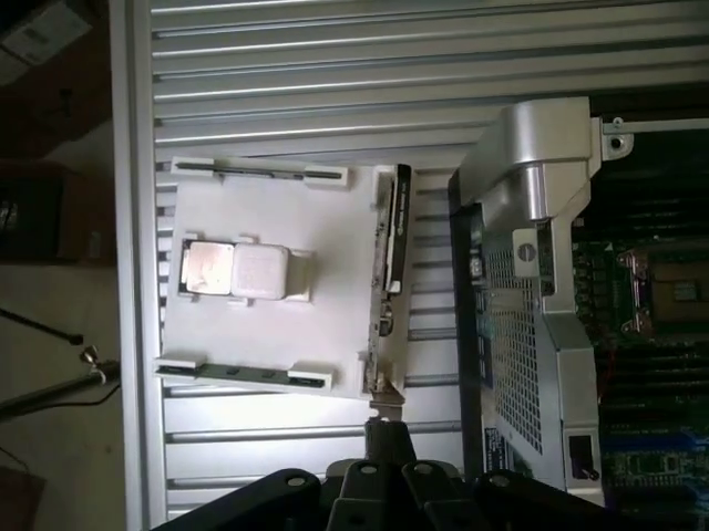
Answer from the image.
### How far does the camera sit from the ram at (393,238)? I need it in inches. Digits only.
11.7

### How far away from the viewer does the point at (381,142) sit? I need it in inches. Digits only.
15.0

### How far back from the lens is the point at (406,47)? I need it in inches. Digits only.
15.0

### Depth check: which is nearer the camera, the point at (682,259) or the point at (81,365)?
point at (682,259)

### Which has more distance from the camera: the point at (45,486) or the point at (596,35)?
point at (45,486)

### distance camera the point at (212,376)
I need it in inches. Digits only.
13.7

